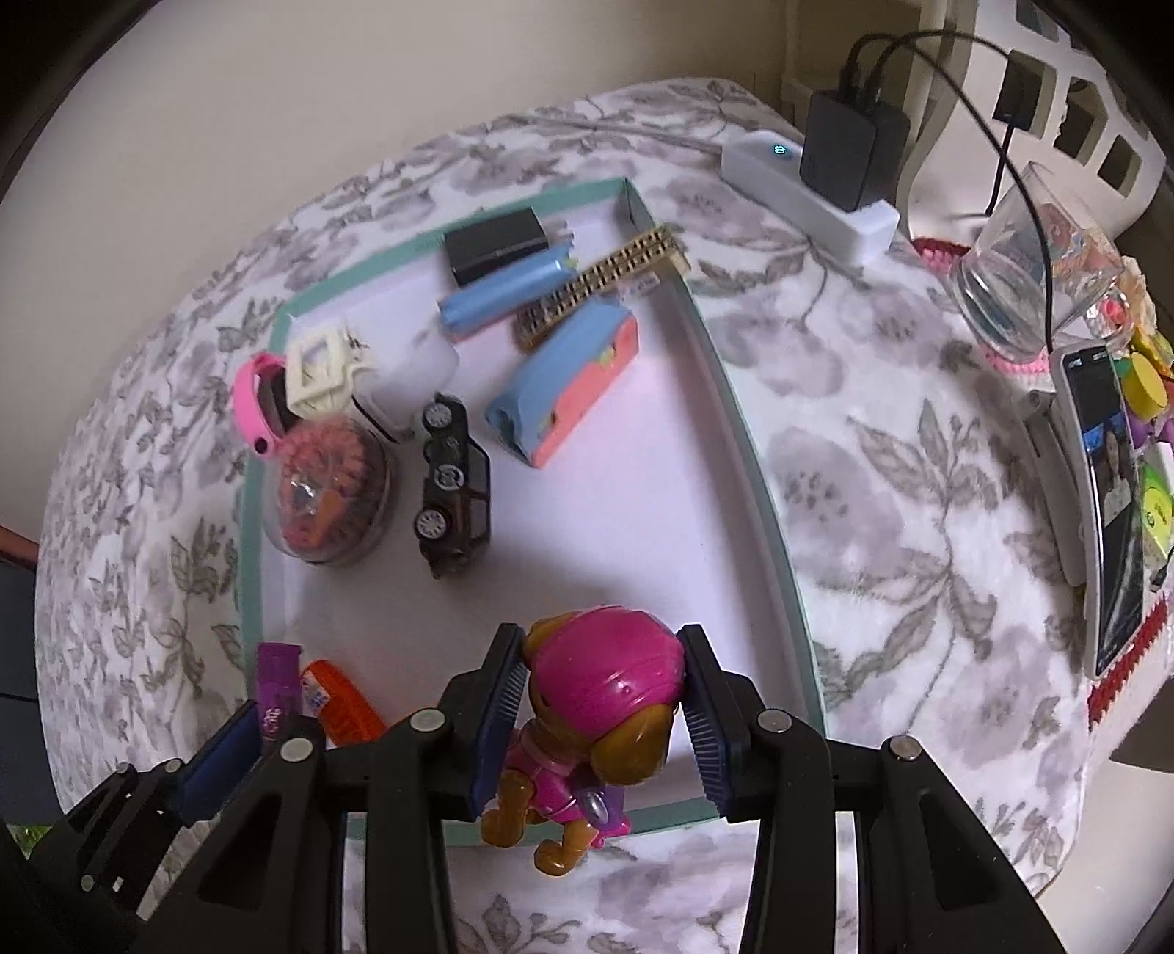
(1) After applying np.flipud to the image, which would appear higher, the black toy car or the white power strip?
Solution: the black toy car
(2) If the picture were mirrored top-to-bottom, would the white power strip then sit nearer the bottom edge than the pink watch?
Solution: yes
(3) If you read the photo like a line of Hebrew text, does the pink watch come after or before the middle?
Solution: after
(4) If the left and right halves of the photo were swapped, would the pink watch end up in the left half?
Solution: no
(5) To push the white power strip closer to the black toy car, which way in the camera image should the gripper shove it, right or left?
Solution: left
(6) Which side of the white power strip, left or right from the camera's view, is nearer to the black toy car for a hand to reach in?
Solution: left
